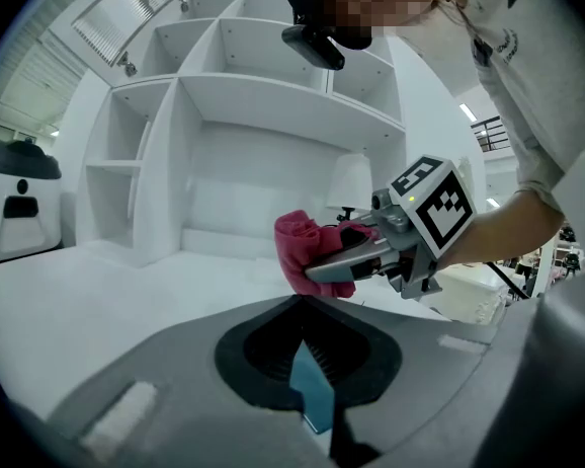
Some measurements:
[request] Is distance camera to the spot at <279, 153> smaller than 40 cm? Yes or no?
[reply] no
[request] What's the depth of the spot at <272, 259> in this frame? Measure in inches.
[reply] It's roughly 21 in from the lens.
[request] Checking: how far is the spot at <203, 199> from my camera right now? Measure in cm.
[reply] Close to 51 cm.
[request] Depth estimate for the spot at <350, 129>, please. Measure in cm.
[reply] Around 41 cm.
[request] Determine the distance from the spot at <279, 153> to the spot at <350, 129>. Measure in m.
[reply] About 0.27 m, straight-line.
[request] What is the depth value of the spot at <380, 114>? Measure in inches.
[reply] The camera is 13 in from the spot at <380, 114>.
